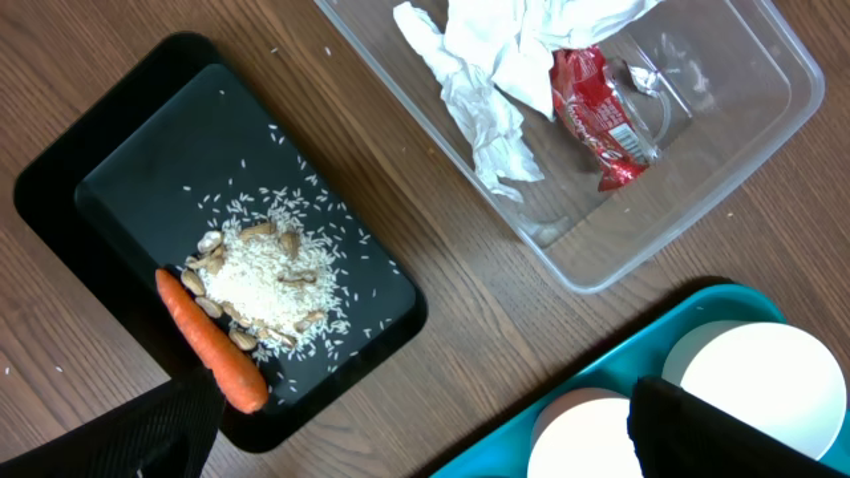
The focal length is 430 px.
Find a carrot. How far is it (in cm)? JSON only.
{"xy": [237, 376], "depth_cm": 32.6}
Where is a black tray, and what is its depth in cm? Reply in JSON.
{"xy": [164, 138], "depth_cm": 33.1}
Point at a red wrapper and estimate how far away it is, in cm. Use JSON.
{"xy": [589, 106], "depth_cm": 30.9}
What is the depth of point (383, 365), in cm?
35.4
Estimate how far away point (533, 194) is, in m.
0.335
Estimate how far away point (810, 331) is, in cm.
35.0
